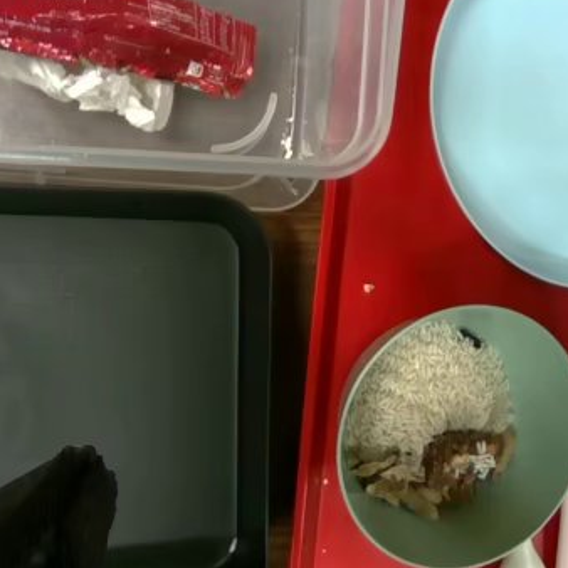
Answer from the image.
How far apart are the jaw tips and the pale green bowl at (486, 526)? 0.193 metres
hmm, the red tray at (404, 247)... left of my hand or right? right
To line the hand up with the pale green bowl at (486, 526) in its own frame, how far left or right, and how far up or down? right 0.060 metres, down 0.147 metres
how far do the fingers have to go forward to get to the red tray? 0.179 metres
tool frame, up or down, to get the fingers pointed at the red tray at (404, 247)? down
